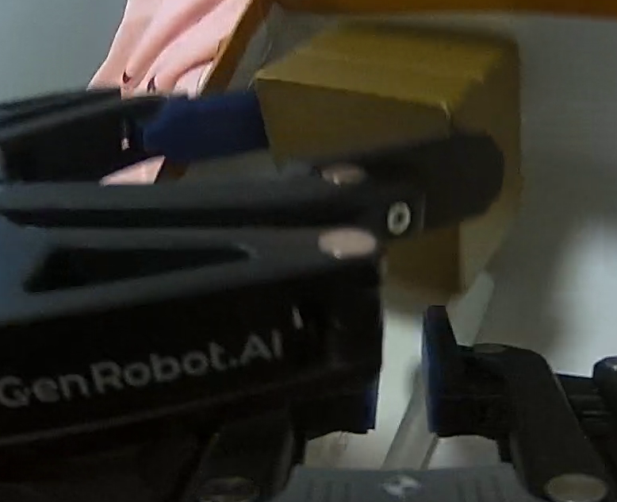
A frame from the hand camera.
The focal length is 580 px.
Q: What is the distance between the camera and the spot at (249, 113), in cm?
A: Estimated at 15.8 cm.
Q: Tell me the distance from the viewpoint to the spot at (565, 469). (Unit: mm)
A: 61 mm from the camera.
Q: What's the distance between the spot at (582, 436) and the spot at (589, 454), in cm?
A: 0.4 cm or so.
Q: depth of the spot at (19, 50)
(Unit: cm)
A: The camera is 111.9 cm from the spot at (19, 50).
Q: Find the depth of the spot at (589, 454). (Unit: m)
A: 0.062 m or so.
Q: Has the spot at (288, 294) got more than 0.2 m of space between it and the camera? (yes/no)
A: no
